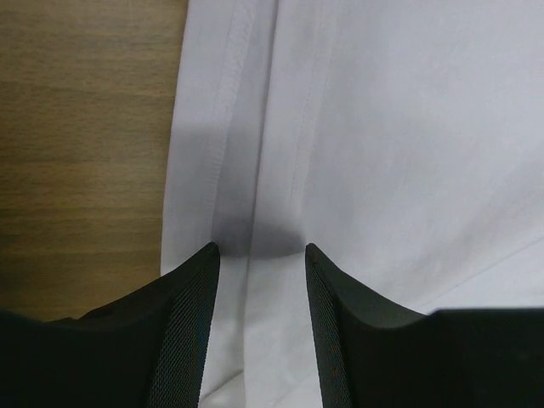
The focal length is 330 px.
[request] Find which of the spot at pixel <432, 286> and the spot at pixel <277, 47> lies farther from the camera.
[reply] the spot at pixel <432, 286>
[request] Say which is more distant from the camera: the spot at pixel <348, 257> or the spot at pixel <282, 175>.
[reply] the spot at pixel <348, 257>
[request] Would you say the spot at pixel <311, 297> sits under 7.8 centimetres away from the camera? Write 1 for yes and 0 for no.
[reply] 0
